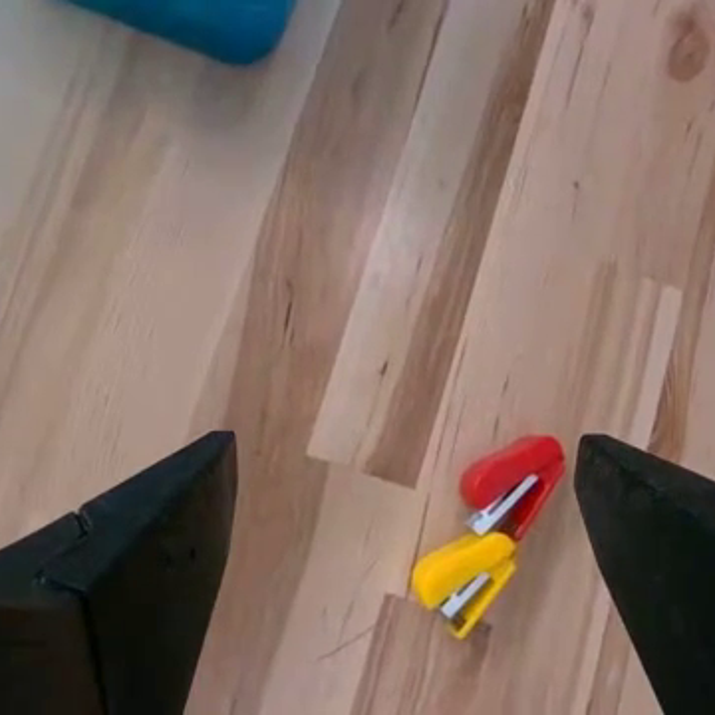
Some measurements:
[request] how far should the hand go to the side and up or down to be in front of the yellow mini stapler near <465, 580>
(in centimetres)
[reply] Right: 3 cm and down: 10 cm
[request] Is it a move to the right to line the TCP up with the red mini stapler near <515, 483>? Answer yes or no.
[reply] Yes
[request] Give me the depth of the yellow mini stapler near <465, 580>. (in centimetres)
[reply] 23 cm
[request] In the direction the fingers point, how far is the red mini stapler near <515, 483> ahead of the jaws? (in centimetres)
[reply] 11 cm
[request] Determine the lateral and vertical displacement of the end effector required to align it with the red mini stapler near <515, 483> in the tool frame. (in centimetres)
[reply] Right: 5 cm and down: 7 cm
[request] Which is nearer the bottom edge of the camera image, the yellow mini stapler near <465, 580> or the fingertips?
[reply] The yellow mini stapler near <465, 580>
